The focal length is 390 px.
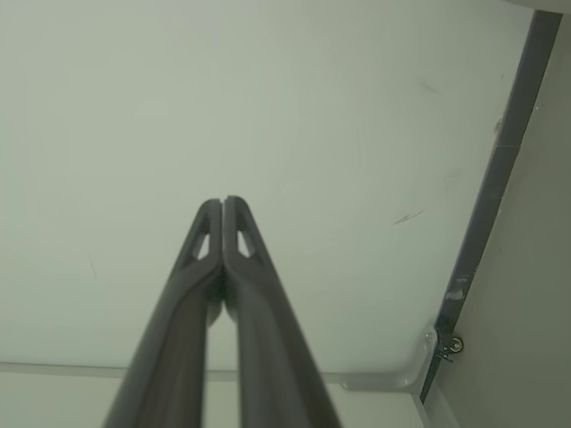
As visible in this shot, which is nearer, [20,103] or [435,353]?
[20,103]

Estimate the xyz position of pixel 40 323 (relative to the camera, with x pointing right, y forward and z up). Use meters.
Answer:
(-0.634, 0.887, -0.288)

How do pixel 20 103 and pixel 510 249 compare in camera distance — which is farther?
pixel 510 249

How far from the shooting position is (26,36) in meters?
0.573

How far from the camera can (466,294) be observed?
0.981 m

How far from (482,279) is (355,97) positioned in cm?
50.9

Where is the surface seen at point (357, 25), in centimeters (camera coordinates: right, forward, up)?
(11.2, 66.0, 30.3)

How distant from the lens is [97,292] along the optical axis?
86.0cm

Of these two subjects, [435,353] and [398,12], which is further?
[435,353]

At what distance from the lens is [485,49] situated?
28.02 inches

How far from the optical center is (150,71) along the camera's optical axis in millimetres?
638

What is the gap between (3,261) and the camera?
0.783 metres

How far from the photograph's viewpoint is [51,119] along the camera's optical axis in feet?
2.124

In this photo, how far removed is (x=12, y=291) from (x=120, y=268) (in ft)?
0.977

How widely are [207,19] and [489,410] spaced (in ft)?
3.168

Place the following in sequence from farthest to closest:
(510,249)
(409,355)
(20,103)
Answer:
(409,355)
(510,249)
(20,103)

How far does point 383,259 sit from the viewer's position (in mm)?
917

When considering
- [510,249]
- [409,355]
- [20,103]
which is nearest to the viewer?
[20,103]

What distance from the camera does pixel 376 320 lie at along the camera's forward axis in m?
1.012

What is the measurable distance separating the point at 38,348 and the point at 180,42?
884 mm

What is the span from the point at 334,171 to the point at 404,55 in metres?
0.227

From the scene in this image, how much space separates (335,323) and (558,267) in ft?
1.531

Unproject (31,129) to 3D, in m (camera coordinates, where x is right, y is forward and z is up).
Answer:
(-0.473, 0.648, 0.163)
